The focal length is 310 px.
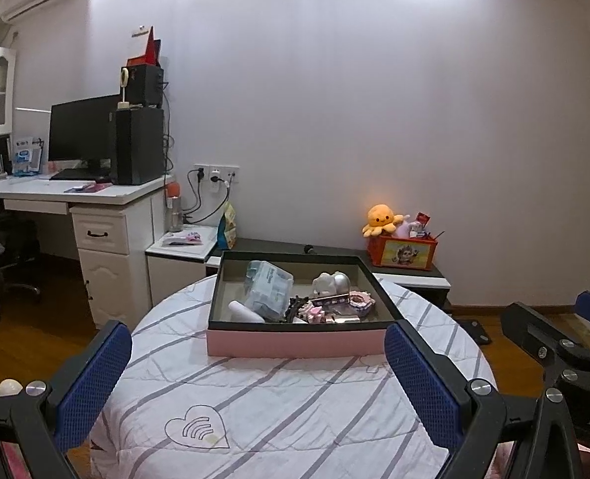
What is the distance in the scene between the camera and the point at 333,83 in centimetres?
139.6

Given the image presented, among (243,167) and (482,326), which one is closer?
(243,167)

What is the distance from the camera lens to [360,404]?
328 mm

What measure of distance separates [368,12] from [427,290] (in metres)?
1.448

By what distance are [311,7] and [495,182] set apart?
56.03 inches

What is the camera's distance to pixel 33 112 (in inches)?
55.65

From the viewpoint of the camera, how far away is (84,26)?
4.037ft

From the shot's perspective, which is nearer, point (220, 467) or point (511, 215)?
point (220, 467)

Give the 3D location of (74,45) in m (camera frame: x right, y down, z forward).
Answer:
(-1.361, -1.258, 1.273)

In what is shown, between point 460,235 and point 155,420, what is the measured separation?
71.02 inches

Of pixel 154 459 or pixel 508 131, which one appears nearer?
pixel 154 459

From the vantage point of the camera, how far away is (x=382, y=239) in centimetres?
144.1

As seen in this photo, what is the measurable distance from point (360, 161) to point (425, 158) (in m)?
0.374

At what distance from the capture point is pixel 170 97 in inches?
55.81

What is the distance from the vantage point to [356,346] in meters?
0.410

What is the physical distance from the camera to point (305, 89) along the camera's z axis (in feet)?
4.629

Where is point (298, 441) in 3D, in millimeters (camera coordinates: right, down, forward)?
(10, 211, 271)

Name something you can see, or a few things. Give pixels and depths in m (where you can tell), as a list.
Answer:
- shallow pink cardboard box [292,344]: 0.393 m
- clear plastic case [267,290]
- silver-white figurine [329,285]: 0.524 m
- round table [262,453]: 0.250 m
